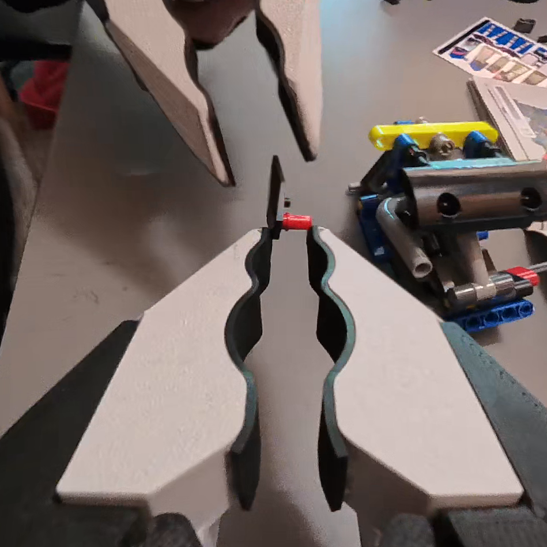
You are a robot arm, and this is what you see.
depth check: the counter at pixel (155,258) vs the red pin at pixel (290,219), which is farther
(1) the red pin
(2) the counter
(2)

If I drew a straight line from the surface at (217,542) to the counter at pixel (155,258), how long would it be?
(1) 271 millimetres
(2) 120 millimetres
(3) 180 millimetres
(2)

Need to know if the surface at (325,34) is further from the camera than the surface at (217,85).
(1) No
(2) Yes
(2)

